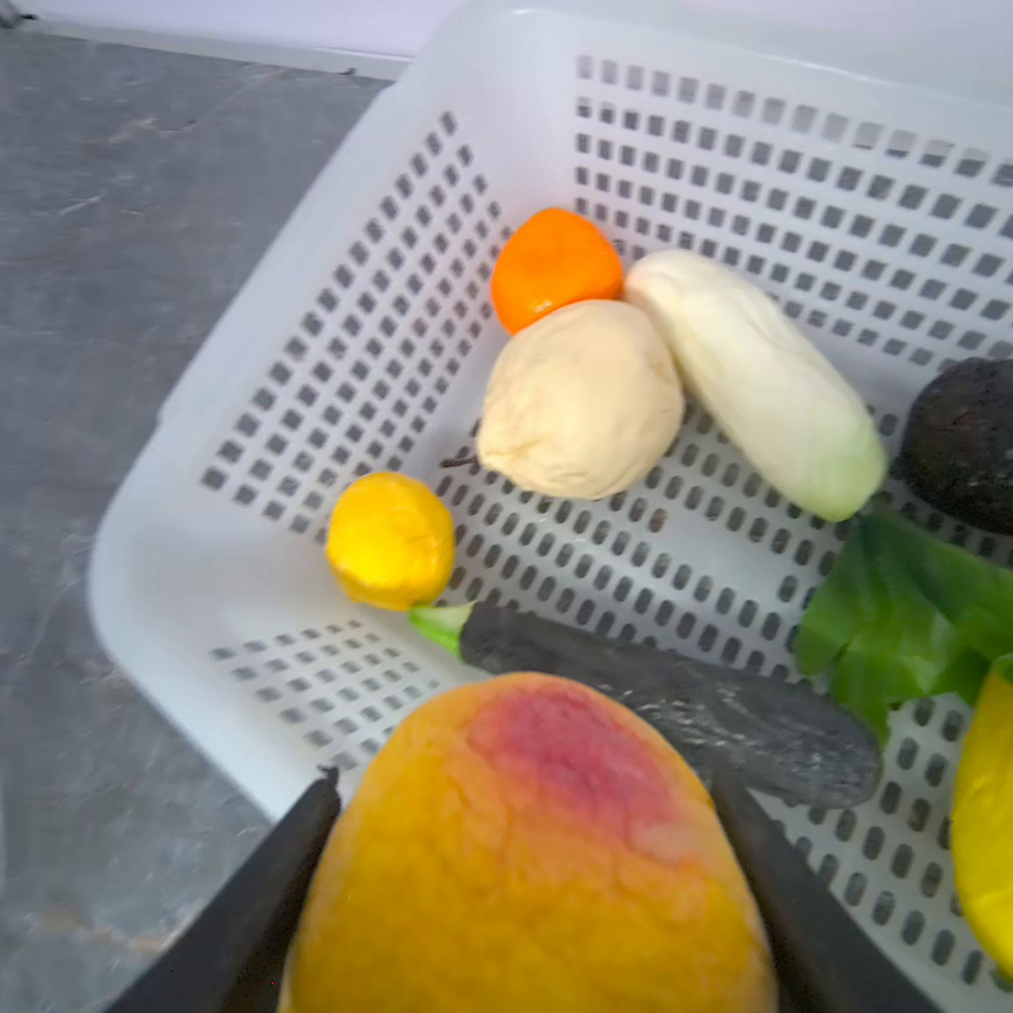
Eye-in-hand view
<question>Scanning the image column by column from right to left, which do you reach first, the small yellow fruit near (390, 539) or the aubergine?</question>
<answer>the aubergine</answer>
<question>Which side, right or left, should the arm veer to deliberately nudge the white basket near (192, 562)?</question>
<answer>left</answer>
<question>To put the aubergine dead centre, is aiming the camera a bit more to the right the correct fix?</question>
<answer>yes</answer>
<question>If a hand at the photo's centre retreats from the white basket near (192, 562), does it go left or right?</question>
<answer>right</answer>
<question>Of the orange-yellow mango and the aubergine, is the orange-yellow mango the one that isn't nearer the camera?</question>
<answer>no</answer>
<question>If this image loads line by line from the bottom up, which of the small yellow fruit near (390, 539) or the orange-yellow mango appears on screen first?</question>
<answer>the orange-yellow mango</answer>
